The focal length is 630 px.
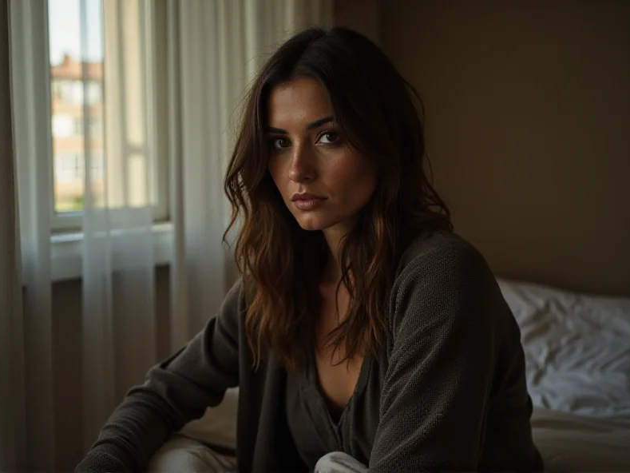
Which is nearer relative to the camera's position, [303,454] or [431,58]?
[303,454]

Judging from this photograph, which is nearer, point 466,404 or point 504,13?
point 466,404

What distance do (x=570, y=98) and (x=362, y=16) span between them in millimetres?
863

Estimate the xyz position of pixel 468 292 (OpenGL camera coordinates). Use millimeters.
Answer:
(200, -72, -826)

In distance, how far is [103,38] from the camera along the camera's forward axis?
1.56 m

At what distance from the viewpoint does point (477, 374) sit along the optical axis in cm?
79

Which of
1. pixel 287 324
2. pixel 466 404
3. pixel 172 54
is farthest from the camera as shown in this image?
pixel 172 54

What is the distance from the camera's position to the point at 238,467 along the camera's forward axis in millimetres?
1203

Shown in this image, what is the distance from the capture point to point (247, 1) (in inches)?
80.1

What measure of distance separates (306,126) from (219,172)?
1.01 meters

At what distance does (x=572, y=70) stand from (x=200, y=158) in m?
1.37

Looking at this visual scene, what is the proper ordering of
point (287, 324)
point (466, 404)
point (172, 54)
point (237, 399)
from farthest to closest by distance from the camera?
1. point (172, 54)
2. point (237, 399)
3. point (287, 324)
4. point (466, 404)

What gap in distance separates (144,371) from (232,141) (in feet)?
2.32

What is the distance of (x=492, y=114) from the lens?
2.45m

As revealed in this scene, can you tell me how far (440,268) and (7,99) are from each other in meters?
0.93

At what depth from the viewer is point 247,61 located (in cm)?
202

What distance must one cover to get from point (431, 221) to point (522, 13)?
166cm

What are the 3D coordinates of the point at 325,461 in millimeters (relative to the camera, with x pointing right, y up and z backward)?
(15, -321, -905)

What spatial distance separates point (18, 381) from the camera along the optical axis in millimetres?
1325

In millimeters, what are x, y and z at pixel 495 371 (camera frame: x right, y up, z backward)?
(267, -199, -937)

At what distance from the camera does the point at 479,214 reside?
252 centimetres

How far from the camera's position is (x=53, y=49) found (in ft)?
4.85

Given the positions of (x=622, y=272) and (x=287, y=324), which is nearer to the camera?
(x=287, y=324)
